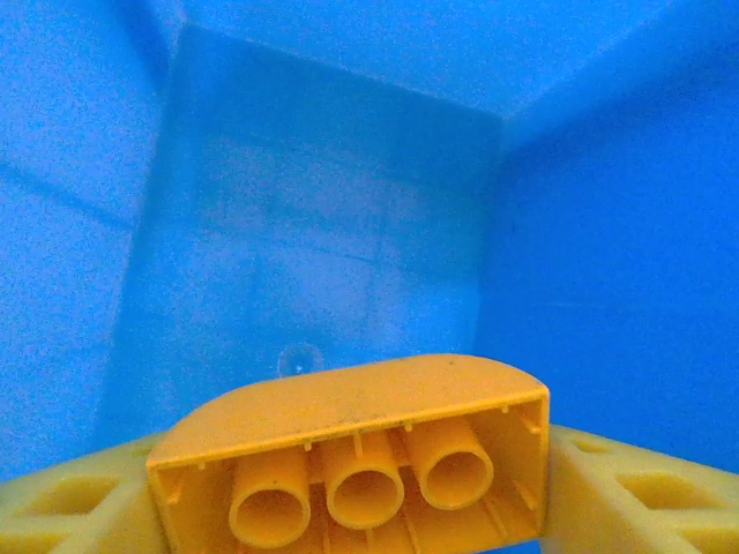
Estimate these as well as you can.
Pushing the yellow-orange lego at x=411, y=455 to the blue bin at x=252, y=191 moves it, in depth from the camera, farther
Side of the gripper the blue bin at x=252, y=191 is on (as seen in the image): left
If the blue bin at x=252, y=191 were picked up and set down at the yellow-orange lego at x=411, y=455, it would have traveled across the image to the right.
